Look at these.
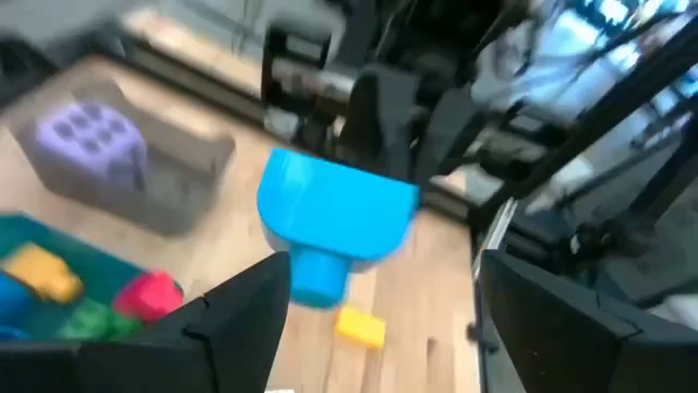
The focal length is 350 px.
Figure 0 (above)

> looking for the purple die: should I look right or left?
Left
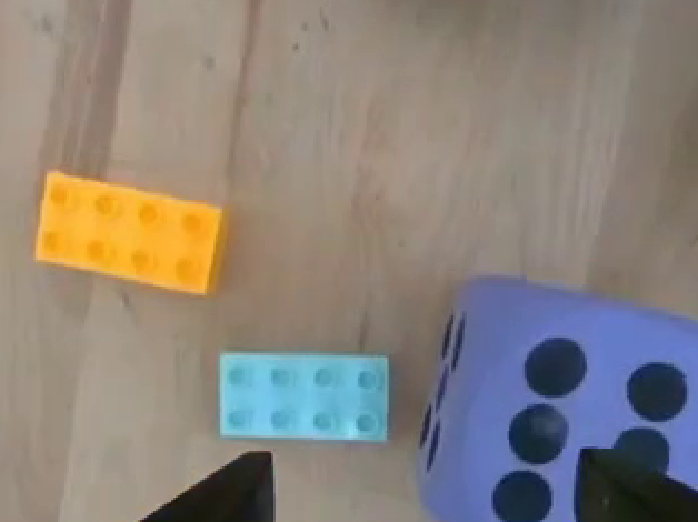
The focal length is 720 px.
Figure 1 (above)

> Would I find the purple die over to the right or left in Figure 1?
Right
